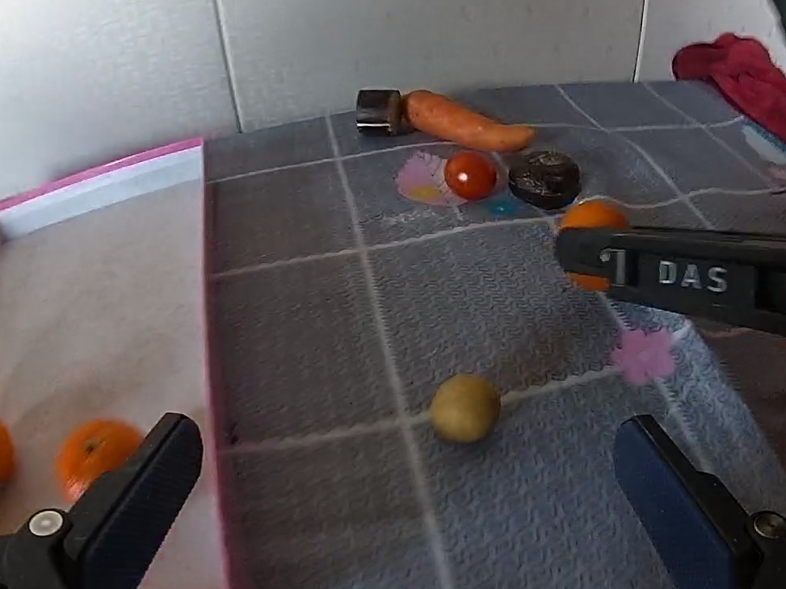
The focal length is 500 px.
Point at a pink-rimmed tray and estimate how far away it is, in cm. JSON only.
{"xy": [67, 315], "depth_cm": 22.4}
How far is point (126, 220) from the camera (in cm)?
28.8
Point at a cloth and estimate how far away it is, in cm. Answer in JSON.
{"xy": [735, 64], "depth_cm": 40.8}
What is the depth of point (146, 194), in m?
0.309
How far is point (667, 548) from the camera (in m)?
0.074
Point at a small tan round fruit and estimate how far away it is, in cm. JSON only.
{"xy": [466, 402], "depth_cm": 16.1}
